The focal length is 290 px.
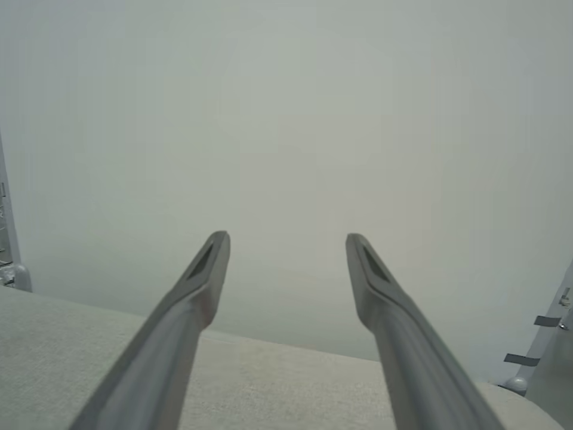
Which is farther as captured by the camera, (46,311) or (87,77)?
(87,77)

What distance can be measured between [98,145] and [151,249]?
24.8cm

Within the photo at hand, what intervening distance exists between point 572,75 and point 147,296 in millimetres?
898

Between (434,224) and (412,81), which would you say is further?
(434,224)

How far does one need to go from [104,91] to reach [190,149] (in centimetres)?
21.1

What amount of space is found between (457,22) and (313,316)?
572 mm

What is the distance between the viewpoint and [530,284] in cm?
53.4

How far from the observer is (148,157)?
1.921 ft

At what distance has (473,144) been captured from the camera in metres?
0.487

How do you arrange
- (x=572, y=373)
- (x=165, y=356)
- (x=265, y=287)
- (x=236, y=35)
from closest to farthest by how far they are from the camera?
(x=165, y=356)
(x=236, y=35)
(x=265, y=287)
(x=572, y=373)

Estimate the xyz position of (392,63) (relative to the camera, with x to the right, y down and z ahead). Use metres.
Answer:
(0.169, -0.244, 0.473)

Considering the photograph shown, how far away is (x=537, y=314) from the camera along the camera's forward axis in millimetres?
549

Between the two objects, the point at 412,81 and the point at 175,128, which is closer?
the point at 412,81

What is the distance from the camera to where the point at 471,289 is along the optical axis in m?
0.553

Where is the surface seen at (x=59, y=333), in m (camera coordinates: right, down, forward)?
(-0.301, 0.158, 0.371)

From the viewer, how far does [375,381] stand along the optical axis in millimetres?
386

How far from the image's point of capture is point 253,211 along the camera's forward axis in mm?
578

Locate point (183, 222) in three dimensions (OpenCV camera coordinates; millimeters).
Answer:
(-218, 16, 611)

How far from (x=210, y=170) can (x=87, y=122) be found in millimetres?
286

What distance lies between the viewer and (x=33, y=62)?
57.2 cm

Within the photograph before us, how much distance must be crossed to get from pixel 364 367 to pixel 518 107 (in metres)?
0.462

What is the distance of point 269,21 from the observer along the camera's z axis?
0.482m

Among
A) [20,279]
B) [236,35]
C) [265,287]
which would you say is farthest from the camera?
[20,279]
